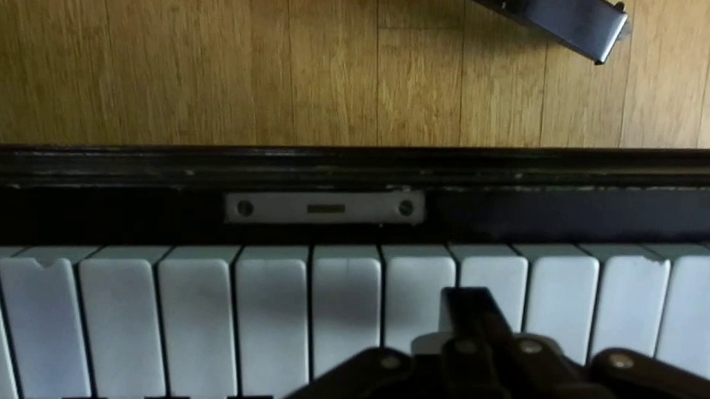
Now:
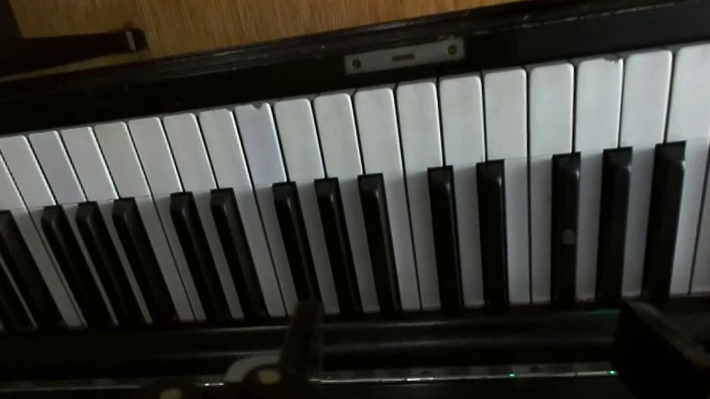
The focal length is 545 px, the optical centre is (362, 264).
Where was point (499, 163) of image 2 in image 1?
hidden
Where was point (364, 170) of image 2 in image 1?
[241, 388]
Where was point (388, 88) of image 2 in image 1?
[298, 254]
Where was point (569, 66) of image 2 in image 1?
[593, 261]
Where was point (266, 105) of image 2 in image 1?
[64, 261]
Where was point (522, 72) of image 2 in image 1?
[522, 260]
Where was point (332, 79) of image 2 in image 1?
[201, 228]
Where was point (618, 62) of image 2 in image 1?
[664, 264]
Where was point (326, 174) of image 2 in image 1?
[168, 390]
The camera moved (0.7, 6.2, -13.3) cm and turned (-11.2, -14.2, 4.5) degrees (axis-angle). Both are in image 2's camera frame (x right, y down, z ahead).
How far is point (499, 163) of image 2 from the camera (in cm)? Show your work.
Same point in image 1: hidden, so can't triangulate
Depth by eye ≈ 30.9 cm
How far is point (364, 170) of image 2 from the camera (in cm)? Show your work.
Same point in image 1: (241, 388)
Lens distortion: small
Without the rotation = (241, 388) rotated by (11.2, 14.2, -4.5) degrees = (385, 281)
Parallax in y = 281 - 170 = 111 px
Pixels from centre = 281 - 264 = 17 px
Depth = (focal length × move down - pixels from centre × move ahead) / parallax = (545 × 6.2 - 17 × (-13.3)) / 111 = (3379 - (-226.1)) / 111 = 3605.1 / 111 = 32.5 cm
